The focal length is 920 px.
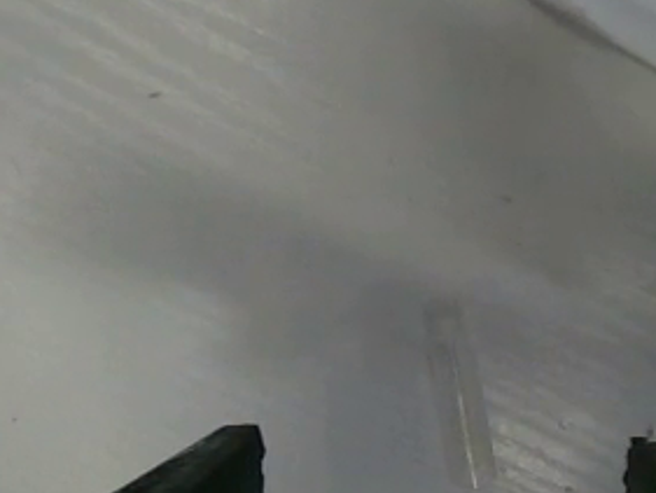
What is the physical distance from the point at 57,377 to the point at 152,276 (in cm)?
2.9

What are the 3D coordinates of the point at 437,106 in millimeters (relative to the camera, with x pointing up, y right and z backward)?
(24, 20, -164)

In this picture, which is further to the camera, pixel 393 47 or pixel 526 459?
pixel 526 459

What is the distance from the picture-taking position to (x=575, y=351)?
0.175 metres

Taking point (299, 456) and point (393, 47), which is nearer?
point (393, 47)

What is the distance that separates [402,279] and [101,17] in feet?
0.223

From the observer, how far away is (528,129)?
164 millimetres

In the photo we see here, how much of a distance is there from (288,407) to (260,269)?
0.029 metres

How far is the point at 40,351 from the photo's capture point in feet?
0.604

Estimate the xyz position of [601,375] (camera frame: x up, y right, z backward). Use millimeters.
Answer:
(-25, 54, -176)

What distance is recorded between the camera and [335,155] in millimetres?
169

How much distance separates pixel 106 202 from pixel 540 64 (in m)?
0.081

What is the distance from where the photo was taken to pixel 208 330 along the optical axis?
0.591 ft

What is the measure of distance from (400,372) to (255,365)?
2.8cm

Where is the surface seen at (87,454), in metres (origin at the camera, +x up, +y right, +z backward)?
(-0.042, -0.048, -0.190)

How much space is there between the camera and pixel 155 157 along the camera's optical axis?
0.562ft

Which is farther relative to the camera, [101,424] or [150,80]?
[101,424]

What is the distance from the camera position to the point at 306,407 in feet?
0.601

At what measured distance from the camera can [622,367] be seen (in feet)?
0.575

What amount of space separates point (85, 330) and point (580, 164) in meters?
0.098

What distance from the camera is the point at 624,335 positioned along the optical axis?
0.569ft
